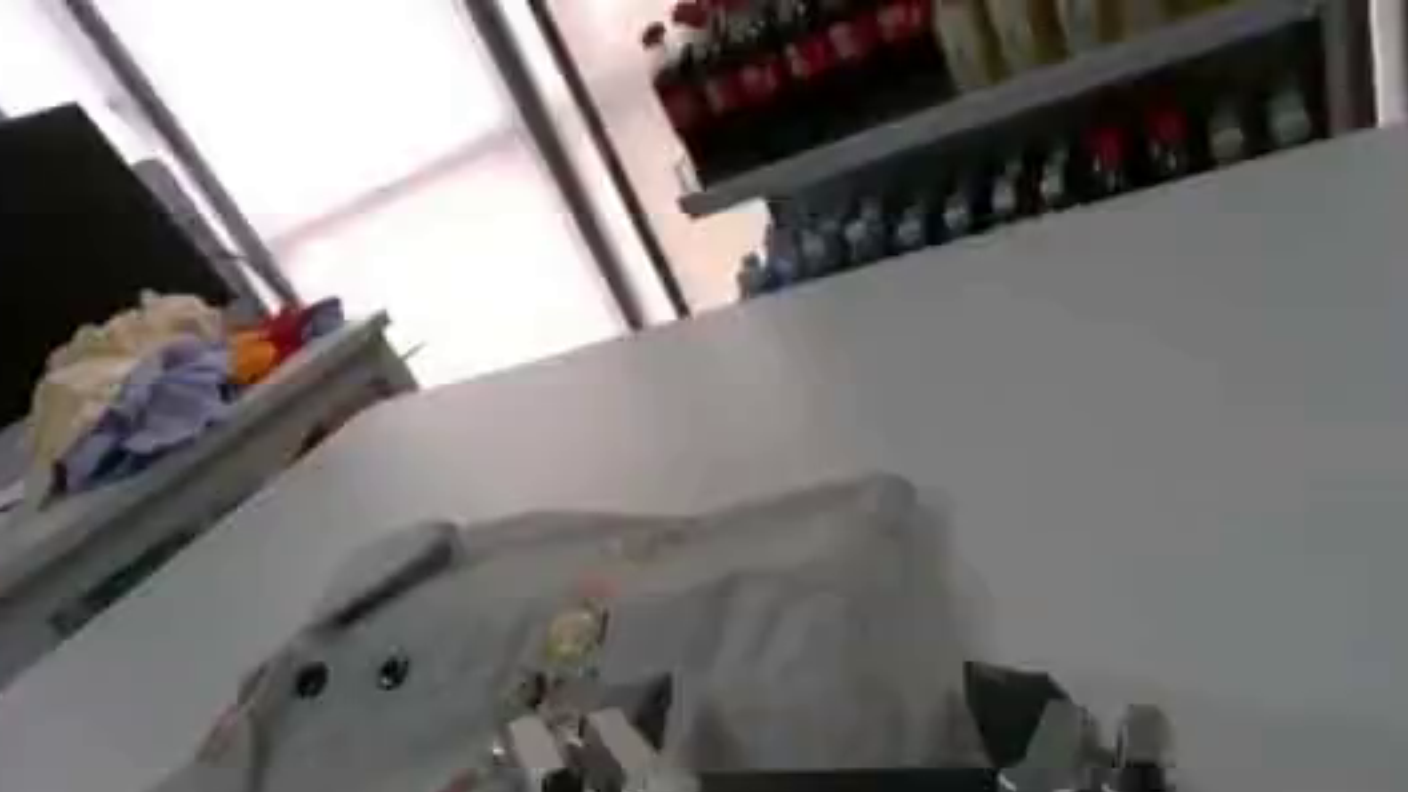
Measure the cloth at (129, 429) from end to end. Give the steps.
Actual span ~ 26.0 cm
Edge pixels: (59, 486), (226, 352)
Span in pixels = sqrt((226 - 59)**2 + (486 - 352)**2) = 214 px
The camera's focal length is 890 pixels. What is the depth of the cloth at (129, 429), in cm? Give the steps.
Depth = focal length * actual span / span in pixels = 890 * 26.0 / 214 = 108.1 cm
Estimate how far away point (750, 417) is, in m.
0.433
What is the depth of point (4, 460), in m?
1.288
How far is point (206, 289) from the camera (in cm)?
136.8
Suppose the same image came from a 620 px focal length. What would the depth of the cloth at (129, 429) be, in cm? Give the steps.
Depth = focal length * actual span / span in pixels = 620 * 26.0 / 214 = 75.3 cm
